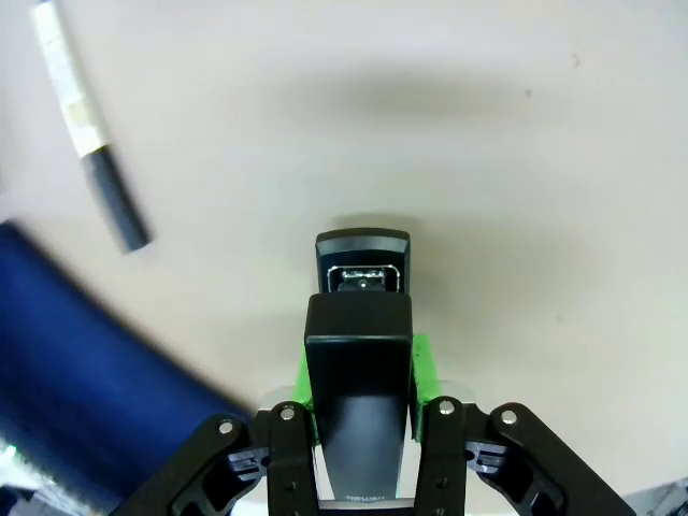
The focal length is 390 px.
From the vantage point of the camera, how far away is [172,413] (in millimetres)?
179

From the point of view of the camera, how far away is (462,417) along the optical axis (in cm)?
9.8

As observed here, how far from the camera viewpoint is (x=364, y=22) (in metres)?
0.126

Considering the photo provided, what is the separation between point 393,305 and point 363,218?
0.056 meters

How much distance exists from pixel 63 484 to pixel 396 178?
202 mm

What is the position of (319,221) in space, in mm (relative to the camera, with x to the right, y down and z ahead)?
(-10, -18, 159)

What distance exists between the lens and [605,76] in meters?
0.123

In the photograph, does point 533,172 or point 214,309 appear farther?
point 214,309

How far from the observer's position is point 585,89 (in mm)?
127

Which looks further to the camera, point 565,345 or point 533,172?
point 565,345

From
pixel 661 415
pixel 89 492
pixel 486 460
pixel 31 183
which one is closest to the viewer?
pixel 486 460

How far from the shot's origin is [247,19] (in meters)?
0.127

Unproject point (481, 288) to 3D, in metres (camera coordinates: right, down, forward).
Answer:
(0.060, 0.010, 0.165)

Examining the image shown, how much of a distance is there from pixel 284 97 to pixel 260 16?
3.5 cm

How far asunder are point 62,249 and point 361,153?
167 millimetres

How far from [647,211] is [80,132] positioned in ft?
0.872

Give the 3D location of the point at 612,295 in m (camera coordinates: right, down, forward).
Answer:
(0.131, 0.014, 0.161)

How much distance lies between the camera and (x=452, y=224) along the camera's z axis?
0.155 m

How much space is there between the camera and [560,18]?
116 mm

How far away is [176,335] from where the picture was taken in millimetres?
190

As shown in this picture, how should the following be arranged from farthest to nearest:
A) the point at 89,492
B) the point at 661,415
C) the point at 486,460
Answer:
the point at 661,415 → the point at 89,492 → the point at 486,460
